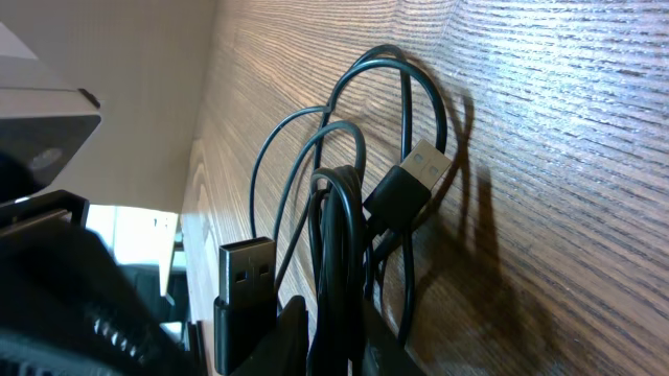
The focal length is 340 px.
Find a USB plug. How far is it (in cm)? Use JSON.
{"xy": [398, 198], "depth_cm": 10.2}
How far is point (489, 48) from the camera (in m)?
0.110
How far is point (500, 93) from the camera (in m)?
0.105
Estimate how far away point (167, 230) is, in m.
2.054
